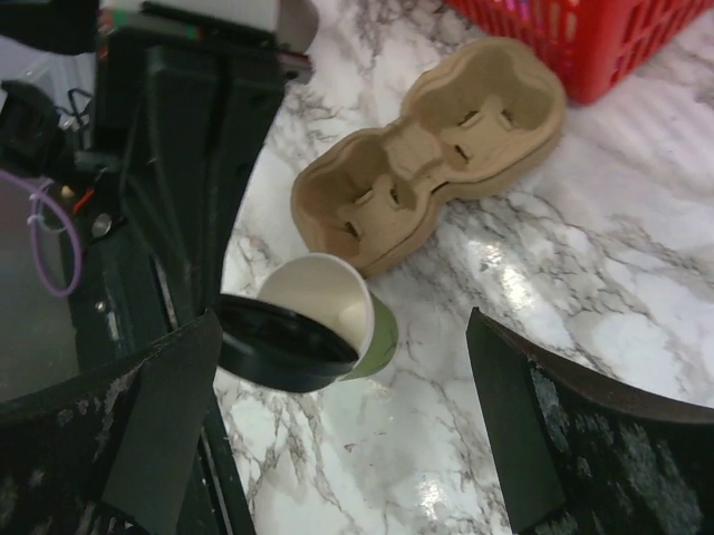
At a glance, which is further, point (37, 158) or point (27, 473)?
point (37, 158)

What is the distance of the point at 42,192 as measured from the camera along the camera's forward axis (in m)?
0.585

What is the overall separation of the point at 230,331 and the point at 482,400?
121mm

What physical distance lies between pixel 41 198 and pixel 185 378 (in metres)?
0.579

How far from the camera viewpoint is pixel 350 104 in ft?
1.463

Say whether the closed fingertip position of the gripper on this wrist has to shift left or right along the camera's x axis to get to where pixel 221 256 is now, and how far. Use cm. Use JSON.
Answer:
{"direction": "left", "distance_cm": 5.7}

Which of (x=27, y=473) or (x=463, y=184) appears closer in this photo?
(x=27, y=473)

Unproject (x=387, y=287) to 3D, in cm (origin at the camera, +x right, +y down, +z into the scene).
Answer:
(2.4, 1.5, 38.2)

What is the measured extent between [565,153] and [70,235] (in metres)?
0.549

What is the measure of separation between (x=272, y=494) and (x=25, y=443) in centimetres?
35.3

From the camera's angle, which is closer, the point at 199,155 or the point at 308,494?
the point at 199,155

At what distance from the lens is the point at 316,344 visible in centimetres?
25.2

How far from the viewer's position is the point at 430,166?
32.1cm

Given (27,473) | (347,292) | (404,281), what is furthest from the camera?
(404,281)

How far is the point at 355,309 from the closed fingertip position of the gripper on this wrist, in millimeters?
146

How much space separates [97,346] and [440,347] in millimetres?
385

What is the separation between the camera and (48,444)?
68 mm

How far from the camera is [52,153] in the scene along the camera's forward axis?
493 millimetres

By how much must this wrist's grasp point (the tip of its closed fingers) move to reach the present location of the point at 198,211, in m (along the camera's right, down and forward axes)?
(-0.062, -0.044, 0.036)

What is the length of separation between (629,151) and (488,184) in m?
0.126

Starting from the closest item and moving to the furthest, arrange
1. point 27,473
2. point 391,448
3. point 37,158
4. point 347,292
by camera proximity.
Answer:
point 27,473
point 347,292
point 391,448
point 37,158

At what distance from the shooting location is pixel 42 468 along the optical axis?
6.7 cm

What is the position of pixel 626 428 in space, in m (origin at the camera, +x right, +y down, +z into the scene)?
(0.038, 0.022, 0.061)

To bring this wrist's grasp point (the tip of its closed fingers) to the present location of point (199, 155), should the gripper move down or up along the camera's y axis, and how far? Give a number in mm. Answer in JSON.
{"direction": "up", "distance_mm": 65}

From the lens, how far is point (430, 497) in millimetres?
327

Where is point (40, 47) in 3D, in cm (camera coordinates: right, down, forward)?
(-17.3, -12.0, 23.4)

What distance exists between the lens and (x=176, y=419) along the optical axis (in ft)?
0.377
